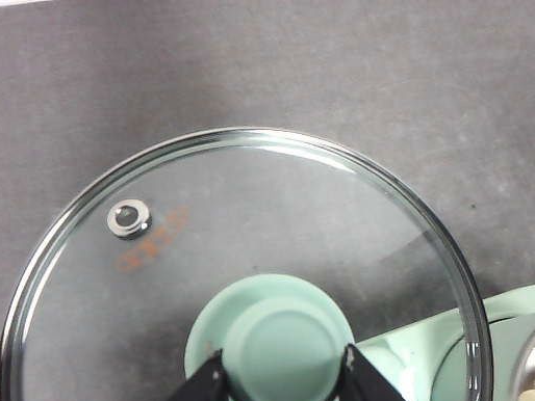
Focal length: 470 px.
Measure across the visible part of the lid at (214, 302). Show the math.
True span ≈ 15.1 cm
Edge pixels: (6, 321), (473, 280)
Span in the image = √((473 - 6)² + (321 - 280)²) = 469 px
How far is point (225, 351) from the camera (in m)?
0.11
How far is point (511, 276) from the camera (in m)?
0.45
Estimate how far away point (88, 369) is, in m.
0.36
